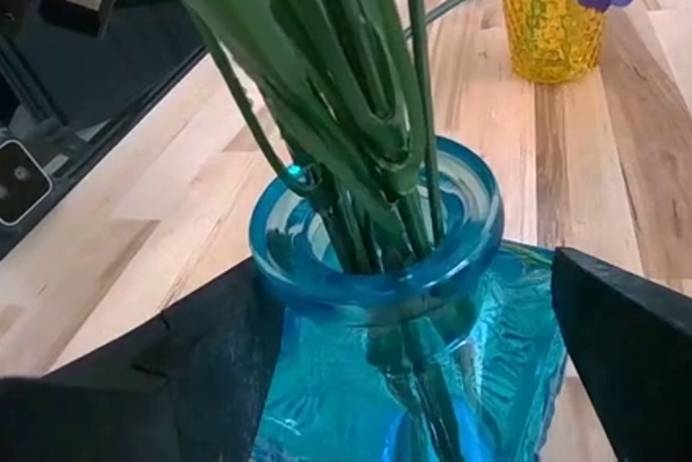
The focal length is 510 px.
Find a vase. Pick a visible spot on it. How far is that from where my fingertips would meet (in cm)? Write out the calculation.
Where the fingertips would meet: pixel (428, 265), depth ≈ 10.9 cm
Vase: pixel (552, 27), depth ≈ 32.9 cm
Forward = object depth − fingertip depth = 32.9 − 10.9 = 22.0 cm
Right of the fingertips ≈ 10.2 cm
Down from the fingertips ≈ -11.6 cm
Distance = √(forward² + right² + down²) = √(22.0² + 10.2² + (-11.6)²) = 26.9 cm
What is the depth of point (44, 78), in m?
2.168
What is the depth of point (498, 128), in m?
0.320
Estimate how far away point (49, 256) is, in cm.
30.5
